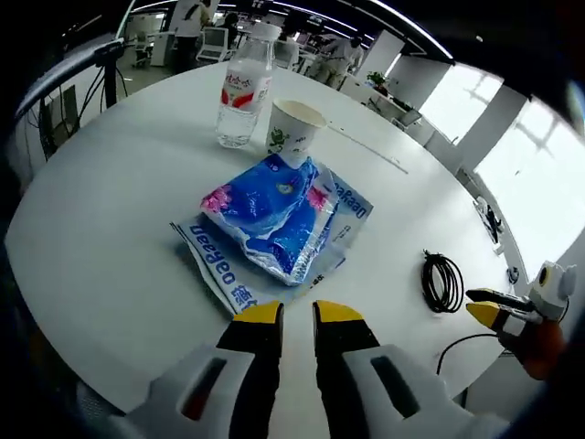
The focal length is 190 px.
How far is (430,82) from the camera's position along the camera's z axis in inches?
115.86

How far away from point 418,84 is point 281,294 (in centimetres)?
567.3

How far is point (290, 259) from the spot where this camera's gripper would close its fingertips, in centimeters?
4.6

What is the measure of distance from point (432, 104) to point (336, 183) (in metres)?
4.680

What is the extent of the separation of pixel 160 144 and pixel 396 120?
3.345m

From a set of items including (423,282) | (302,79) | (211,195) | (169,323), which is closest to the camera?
(169,323)

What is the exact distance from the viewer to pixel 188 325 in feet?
0.377

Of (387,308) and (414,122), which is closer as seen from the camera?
(387,308)

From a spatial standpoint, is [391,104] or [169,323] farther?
[391,104]

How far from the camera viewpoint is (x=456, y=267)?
0.838 feet

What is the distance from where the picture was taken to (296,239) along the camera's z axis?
0.183m

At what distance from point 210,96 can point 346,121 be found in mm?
394

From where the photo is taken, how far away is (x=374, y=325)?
0.175 metres

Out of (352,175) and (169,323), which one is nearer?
(169,323)

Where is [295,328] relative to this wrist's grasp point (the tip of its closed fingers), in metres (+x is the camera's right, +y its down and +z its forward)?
(0.000, 0.046, 0.024)

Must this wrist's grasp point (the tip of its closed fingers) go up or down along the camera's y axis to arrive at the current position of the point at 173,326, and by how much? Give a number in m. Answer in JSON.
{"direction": "down", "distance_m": 0.033}

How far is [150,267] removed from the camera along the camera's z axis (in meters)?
0.125

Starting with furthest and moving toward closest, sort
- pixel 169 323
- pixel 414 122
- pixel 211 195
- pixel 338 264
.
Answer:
1. pixel 414 122
2. pixel 338 264
3. pixel 211 195
4. pixel 169 323

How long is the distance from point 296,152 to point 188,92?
0.319m

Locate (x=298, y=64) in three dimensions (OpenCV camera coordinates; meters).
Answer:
(-0.001, -2.202, 2.128)

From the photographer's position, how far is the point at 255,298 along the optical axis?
13.9cm

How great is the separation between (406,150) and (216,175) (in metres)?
0.719

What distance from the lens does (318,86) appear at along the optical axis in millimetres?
726

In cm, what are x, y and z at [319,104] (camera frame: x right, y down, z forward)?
(6.5, -35.4, 52.7)

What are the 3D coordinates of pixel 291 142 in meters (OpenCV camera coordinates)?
(-0.009, -0.092, 0.223)

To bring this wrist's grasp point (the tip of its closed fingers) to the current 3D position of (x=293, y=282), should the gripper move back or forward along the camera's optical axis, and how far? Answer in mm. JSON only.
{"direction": "forward", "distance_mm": 30}

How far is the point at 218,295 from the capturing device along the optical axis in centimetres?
12.2
